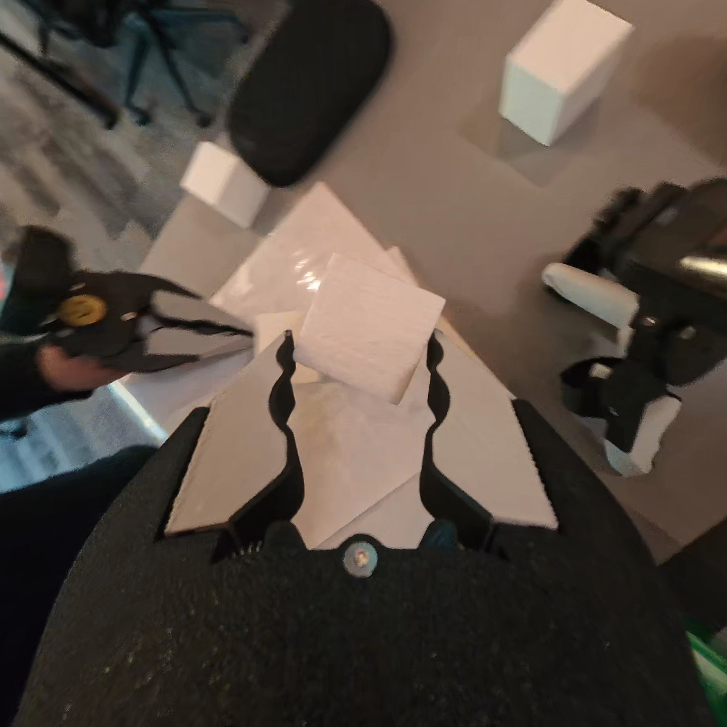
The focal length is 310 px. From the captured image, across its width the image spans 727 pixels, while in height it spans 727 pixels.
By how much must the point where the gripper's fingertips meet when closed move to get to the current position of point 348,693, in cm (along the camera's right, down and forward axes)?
(-0.2, 5.6, -11.4)

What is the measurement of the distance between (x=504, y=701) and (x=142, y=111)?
2188 mm

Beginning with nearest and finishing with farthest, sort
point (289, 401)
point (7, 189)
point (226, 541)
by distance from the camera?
1. point (226, 541)
2. point (289, 401)
3. point (7, 189)

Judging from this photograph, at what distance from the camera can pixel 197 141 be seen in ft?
4.59

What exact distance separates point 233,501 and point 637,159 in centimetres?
33.6

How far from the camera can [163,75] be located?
1.48 metres

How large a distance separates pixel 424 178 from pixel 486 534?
0.30 metres

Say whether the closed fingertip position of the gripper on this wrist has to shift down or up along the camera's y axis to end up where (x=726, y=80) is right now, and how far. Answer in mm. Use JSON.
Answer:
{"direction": "up", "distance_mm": 182}

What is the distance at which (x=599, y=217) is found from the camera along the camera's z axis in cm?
13.8

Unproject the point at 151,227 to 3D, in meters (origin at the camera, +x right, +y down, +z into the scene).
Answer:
(-1.026, -0.659, 1.478)

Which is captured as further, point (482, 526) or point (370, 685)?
point (482, 526)

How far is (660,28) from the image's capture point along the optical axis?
0.22 meters

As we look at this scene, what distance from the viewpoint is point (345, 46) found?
0.927ft

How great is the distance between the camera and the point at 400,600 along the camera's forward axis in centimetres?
4.7

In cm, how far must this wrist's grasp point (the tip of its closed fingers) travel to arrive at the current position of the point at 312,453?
18.6

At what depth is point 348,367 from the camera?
12.5cm

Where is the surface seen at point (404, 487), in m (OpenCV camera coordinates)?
(0.037, 0.110, 0.272)

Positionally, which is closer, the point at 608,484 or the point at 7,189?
the point at 608,484

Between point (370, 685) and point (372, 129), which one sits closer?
point (370, 685)

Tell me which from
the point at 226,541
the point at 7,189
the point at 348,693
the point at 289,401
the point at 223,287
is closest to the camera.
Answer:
the point at 348,693

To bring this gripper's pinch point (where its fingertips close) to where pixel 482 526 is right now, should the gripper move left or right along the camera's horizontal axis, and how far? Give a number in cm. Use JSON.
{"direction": "right", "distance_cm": 2.5}

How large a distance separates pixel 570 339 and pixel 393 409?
0.15 metres

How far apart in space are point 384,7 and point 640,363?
1.267 ft

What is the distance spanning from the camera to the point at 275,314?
0.24 meters

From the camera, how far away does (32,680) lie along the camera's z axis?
0.04 metres

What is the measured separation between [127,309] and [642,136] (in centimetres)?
42.6

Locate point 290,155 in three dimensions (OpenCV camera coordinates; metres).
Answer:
(-0.072, -0.205, 0.300)
